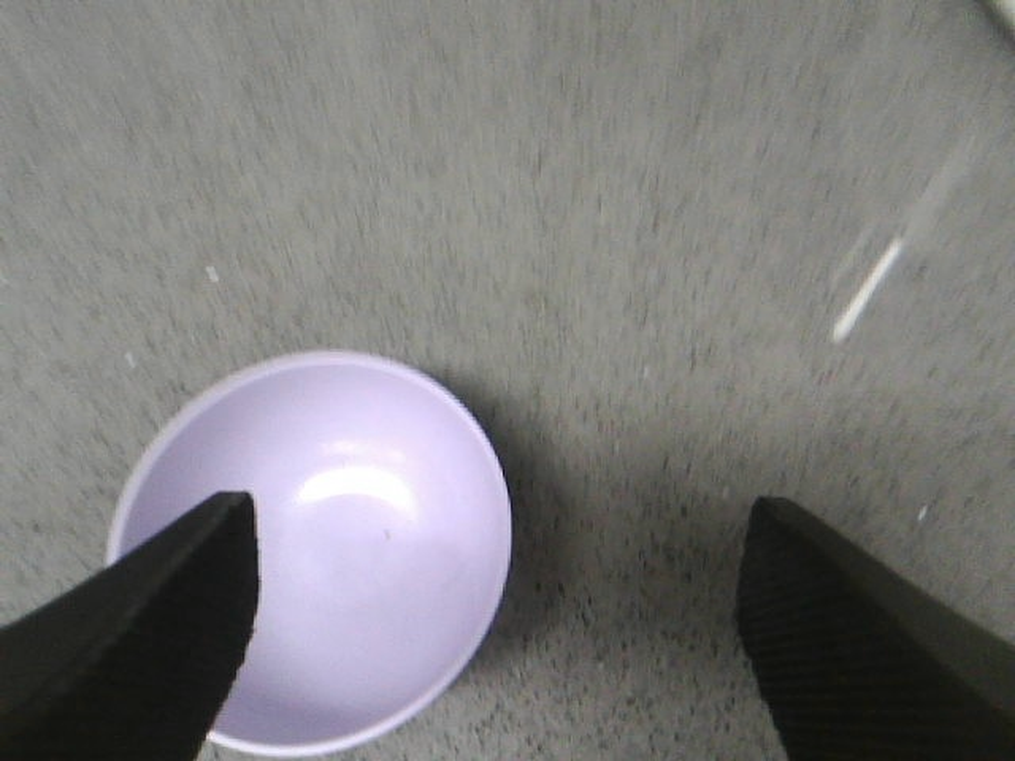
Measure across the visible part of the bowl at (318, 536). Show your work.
Physical size ≈ 13.4 cm
Edge pixels: (226, 378), (420, 711)
Size in pixels = √((420 − 226)² + (711 − 378)²) = 385 px
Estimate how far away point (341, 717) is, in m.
0.26
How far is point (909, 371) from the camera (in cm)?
34.6
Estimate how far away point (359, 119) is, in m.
0.41
